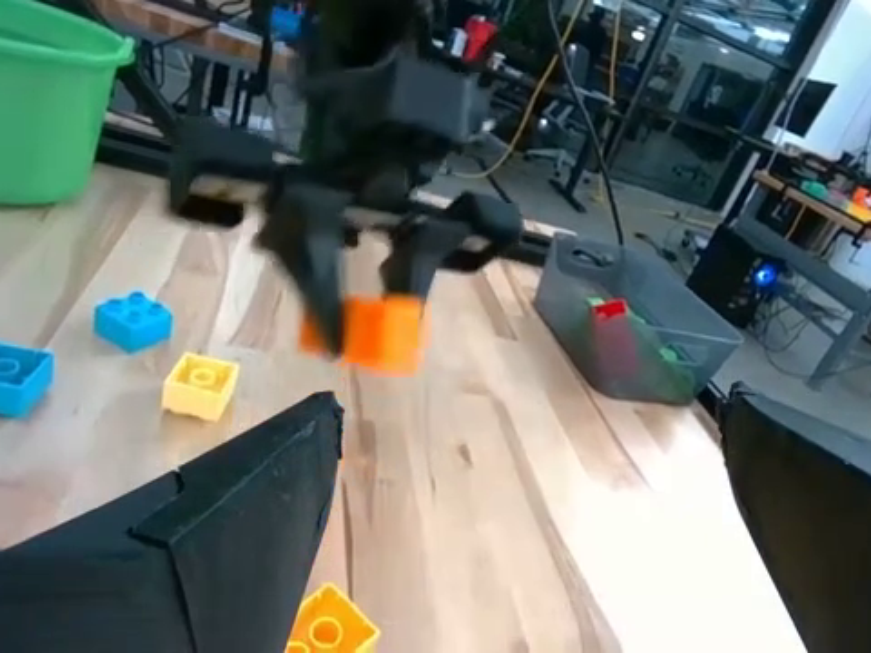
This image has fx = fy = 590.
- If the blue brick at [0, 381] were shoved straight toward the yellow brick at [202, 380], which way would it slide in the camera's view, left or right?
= right
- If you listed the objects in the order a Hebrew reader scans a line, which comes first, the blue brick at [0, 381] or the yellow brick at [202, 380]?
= the yellow brick
